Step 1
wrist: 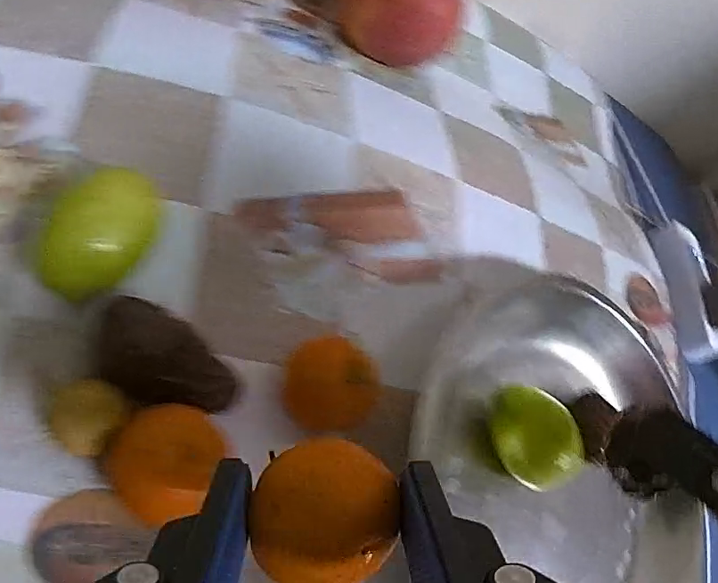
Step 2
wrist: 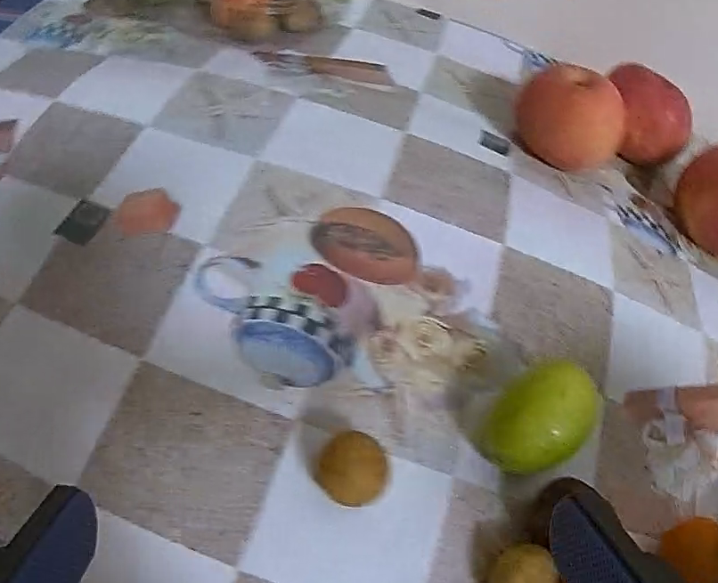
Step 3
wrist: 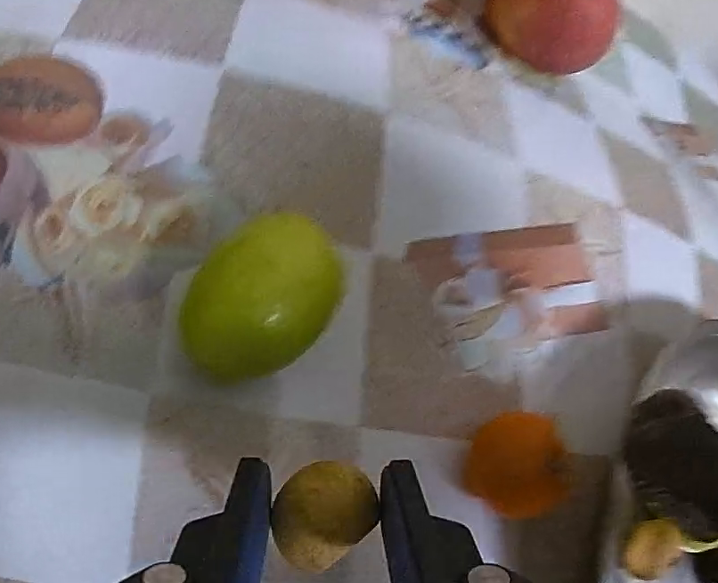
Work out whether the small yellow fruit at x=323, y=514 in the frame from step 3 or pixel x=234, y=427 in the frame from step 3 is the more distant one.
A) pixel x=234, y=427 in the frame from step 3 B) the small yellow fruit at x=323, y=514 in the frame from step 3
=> A)
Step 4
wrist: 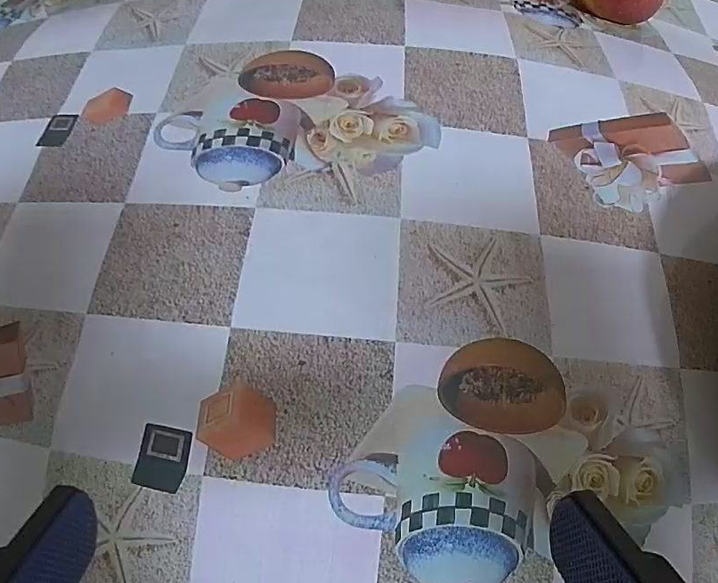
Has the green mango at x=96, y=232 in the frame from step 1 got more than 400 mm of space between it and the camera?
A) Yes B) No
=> B)
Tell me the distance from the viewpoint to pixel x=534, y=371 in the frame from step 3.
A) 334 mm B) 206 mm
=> B)
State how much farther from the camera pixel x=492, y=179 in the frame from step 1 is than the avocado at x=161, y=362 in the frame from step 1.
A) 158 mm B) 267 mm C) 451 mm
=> A)
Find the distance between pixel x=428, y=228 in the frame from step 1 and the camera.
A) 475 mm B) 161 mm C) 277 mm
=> C)
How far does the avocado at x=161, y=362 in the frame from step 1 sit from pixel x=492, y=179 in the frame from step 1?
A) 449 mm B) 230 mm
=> B)
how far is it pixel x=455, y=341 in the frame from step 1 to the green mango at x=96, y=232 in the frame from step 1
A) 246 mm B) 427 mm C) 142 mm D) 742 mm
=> C)
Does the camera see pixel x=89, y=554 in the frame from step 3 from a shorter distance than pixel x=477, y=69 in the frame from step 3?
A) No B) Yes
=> B)
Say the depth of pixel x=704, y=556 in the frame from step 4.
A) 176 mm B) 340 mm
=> A)
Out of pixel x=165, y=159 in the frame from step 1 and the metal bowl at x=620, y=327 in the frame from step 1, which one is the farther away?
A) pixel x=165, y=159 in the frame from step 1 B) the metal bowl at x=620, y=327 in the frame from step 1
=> B)
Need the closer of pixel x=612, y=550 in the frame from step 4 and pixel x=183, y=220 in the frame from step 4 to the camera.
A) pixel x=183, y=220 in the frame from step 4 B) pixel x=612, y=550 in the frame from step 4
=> B)
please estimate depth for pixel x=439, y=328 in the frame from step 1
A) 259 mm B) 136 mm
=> A)
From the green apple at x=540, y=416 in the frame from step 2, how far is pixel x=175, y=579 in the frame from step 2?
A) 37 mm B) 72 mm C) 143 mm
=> C)
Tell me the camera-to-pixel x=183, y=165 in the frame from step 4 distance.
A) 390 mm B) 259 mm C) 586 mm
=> B)
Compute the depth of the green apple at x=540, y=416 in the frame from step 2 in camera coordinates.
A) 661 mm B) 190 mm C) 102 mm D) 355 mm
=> B)
